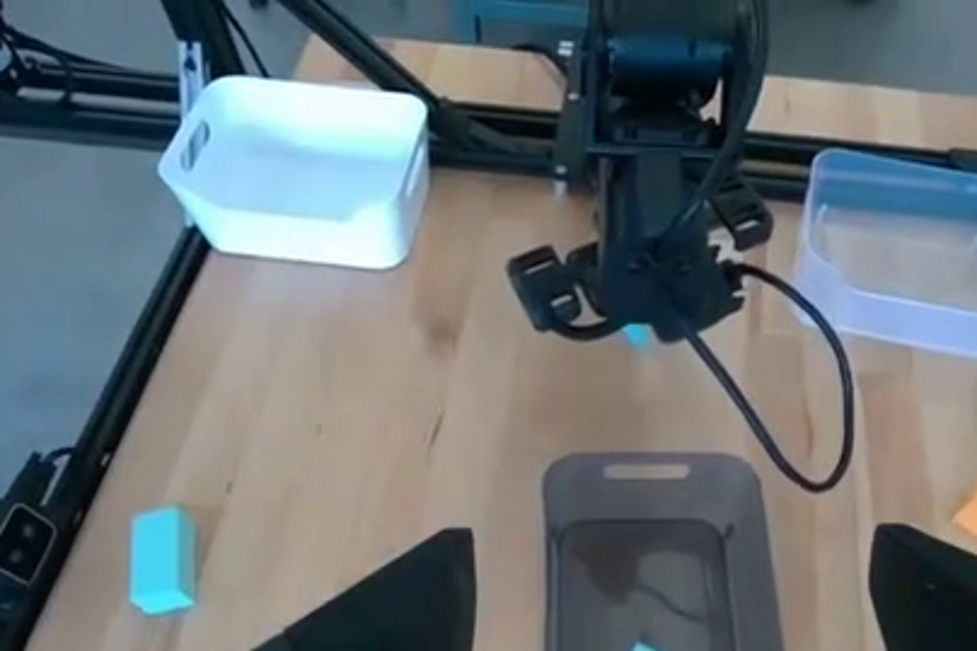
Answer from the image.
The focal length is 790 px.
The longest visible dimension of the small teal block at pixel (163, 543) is 70 mm.
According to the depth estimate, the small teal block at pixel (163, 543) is 522 mm from the camera.
